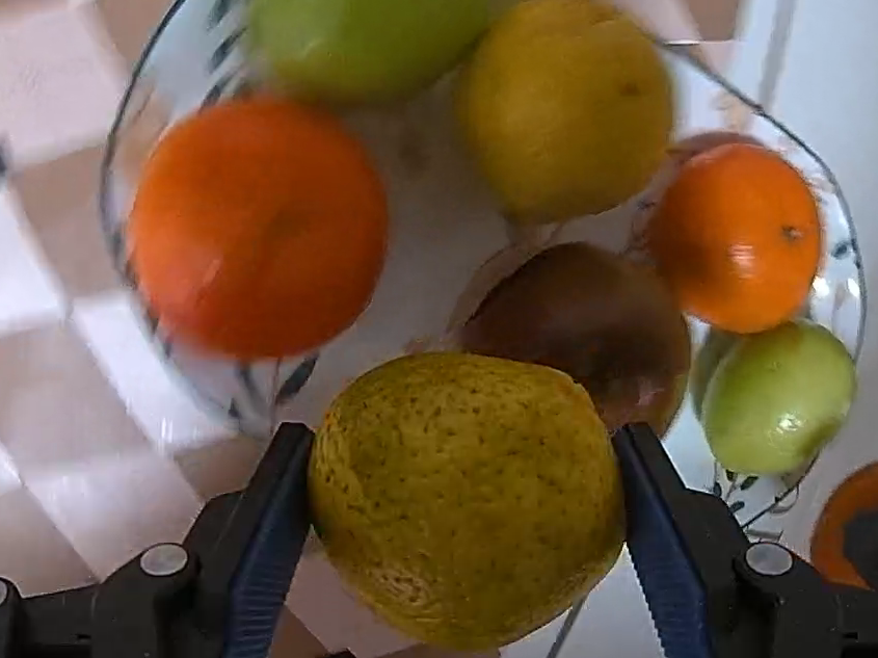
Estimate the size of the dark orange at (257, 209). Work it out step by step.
Actual size ≈ 5.9 cm
Endpoints: (257, 98), (257, 358)
Apparent size = 358 - 98 = 260 px
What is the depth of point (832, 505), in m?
0.155
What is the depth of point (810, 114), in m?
0.253
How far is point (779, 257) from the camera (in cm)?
18.0
